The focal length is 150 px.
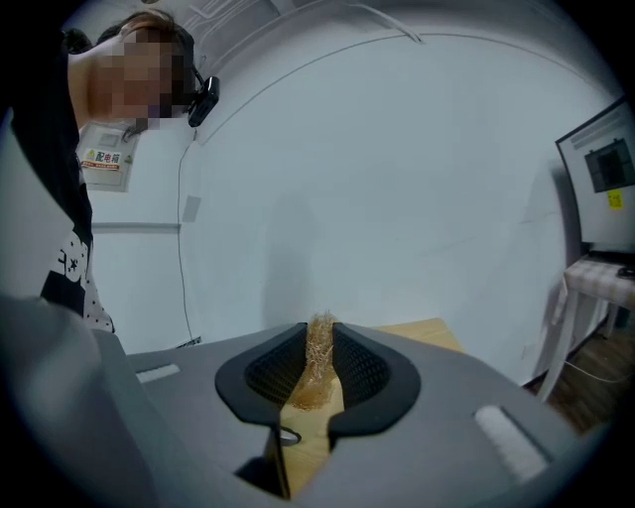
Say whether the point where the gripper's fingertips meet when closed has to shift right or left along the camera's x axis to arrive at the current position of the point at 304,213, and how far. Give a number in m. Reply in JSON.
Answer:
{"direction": "left", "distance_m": 0.055}

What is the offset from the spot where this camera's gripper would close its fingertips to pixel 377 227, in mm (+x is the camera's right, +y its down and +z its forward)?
(211, -127, 394)

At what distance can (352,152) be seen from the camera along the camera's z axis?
0.51 meters

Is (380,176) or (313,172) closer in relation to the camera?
(380,176)

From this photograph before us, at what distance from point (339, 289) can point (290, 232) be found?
30.9 cm

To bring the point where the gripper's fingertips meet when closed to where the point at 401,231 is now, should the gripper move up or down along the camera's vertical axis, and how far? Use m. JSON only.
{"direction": "up", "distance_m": 0.112}

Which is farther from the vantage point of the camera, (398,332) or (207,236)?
(207,236)

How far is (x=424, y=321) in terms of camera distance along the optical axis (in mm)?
446

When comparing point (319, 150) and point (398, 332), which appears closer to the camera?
point (398, 332)

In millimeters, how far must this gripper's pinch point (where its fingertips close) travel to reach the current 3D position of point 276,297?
618

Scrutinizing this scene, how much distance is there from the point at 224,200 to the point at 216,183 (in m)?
0.17

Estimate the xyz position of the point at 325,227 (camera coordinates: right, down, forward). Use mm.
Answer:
(26, -82, 568)

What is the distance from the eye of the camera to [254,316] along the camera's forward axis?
730mm

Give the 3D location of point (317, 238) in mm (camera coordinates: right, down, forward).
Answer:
(-9, -41, 583)

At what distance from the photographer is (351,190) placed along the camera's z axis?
523 millimetres

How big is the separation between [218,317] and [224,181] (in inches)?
34.94

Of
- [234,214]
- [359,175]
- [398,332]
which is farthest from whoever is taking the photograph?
[234,214]

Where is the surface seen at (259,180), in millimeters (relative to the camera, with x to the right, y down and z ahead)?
(-295, -341, 673)

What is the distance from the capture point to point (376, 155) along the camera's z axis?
47.8 centimetres

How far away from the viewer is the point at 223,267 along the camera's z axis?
0.80 metres

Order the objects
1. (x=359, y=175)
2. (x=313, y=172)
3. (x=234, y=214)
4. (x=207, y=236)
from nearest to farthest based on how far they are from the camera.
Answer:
(x=359, y=175), (x=313, y=172), (x=234, y=214), (x=207, y=236)

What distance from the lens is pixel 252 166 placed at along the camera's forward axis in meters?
0.69

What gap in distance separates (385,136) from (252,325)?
1094 mm

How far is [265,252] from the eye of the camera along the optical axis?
677 mm

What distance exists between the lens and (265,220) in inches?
26.34

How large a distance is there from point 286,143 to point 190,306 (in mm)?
1230

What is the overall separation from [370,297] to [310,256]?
0.923ft
